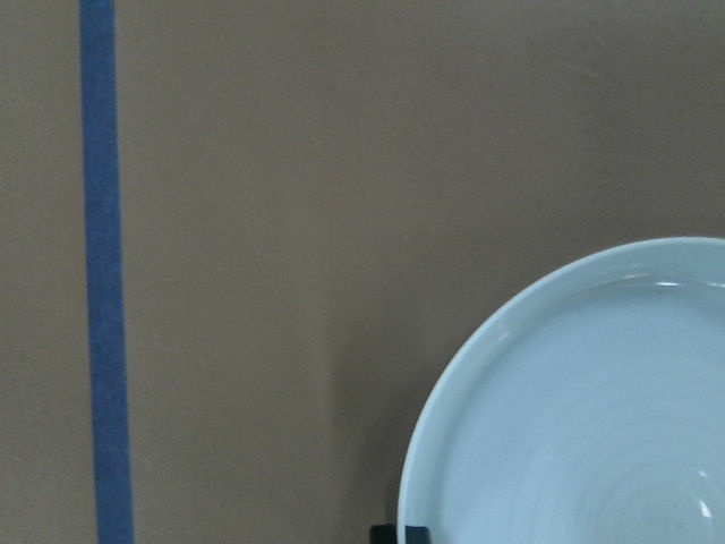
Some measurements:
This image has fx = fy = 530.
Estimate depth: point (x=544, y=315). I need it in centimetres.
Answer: About 17.1 cm
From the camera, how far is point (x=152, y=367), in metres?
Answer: About 0.164 m
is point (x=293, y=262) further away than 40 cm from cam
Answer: No
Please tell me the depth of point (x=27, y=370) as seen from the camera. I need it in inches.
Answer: About 6.3 in
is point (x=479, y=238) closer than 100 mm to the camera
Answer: No
